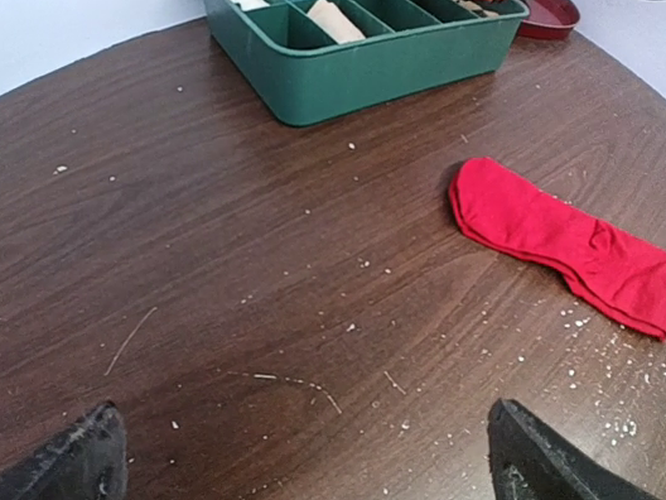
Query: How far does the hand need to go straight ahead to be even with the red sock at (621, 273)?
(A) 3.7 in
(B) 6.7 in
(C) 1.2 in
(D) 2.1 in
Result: B
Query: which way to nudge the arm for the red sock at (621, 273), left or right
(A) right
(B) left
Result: A
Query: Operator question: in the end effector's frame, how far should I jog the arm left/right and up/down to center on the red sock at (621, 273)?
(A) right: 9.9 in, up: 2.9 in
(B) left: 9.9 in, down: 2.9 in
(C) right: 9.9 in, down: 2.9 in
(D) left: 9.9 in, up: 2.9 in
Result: C
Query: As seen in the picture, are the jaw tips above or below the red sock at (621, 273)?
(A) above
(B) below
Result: B
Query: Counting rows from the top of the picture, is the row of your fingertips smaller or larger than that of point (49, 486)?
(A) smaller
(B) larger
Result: A
